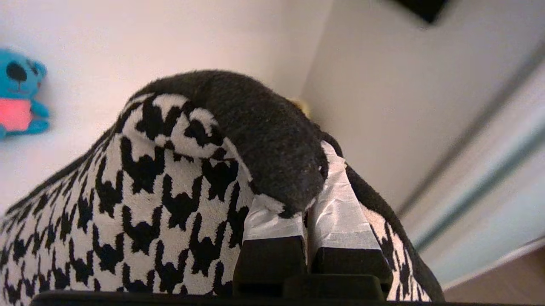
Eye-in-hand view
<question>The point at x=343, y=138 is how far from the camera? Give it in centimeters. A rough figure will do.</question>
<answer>about 79 centimeters</answer>
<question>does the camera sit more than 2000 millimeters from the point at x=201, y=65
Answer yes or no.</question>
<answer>no</answer>
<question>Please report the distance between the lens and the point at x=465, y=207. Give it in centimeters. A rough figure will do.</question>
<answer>about 57 centimeters</answer>
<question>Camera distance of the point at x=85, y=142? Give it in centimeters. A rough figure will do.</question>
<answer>about 68 centimeters</answer>
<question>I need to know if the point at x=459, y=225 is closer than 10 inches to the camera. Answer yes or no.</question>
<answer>no</answer>
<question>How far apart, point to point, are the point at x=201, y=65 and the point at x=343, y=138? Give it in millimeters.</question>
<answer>about 435 millimeters</answer>
